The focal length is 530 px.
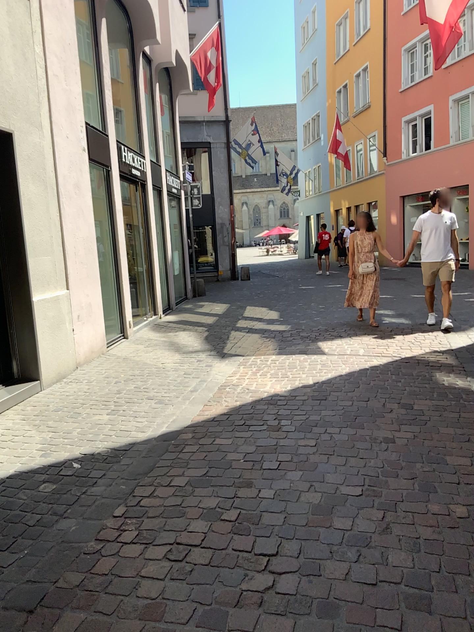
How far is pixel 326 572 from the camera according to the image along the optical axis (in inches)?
82.7

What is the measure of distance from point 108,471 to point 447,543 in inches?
75.0

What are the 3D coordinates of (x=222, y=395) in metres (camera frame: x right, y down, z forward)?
(-0.15, 0.75, 4.93)

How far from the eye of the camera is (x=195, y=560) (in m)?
2.23

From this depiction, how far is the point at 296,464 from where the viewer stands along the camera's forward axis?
3078mm

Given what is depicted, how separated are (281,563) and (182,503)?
0.71 m

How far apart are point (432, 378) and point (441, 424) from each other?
119cm

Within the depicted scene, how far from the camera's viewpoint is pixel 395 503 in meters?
2.59

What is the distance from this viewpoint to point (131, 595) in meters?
2.06

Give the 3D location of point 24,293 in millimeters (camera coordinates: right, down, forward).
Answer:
(-2006, -191, 4969)

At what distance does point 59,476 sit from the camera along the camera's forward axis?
312cm

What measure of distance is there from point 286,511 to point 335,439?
95 centimetres

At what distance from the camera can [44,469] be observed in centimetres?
319

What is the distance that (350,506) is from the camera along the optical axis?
2.58 m

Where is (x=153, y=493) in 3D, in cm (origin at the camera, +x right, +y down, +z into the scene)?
(-46, 97, 286)

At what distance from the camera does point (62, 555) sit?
2.37 meters
